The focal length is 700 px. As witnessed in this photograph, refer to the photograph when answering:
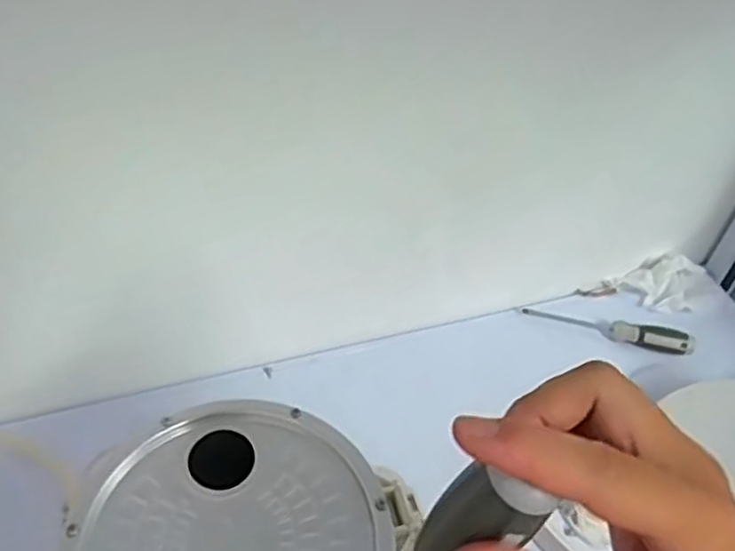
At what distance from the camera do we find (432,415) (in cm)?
83.4

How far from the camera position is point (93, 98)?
0.76 m

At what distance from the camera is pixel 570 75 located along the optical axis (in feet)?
2.54

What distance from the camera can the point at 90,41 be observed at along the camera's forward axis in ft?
2.42

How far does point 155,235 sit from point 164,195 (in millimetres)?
50

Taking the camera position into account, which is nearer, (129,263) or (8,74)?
(8,74)

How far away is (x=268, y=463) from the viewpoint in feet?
1.48

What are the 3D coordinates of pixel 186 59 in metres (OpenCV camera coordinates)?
(-0.197, -0.234, 0.767)

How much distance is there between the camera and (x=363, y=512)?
43.2 centimetres

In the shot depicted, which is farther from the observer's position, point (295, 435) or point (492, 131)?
point (492, 131)

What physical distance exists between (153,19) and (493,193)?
1.399ft

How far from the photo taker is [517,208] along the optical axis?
0.84 meters

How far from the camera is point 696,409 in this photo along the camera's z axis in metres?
0.65

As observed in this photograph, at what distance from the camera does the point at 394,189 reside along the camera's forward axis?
847 mm

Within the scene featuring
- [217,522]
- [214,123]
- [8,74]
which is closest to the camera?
[217,522]

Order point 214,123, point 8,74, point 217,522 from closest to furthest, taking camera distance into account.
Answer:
point 217,522, point 8,74, point 214,123

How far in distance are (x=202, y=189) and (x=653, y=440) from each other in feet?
2.21

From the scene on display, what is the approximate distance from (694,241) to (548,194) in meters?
0.20

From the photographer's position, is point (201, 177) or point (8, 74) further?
point (201, 177)

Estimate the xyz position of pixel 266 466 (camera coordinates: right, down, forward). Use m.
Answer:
(-0.065, 0.122, 0.451)

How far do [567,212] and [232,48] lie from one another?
1.455 feet

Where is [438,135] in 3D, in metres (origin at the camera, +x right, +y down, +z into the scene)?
(0.084, -0.164, 0.826)

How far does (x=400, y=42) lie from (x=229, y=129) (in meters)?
0.22
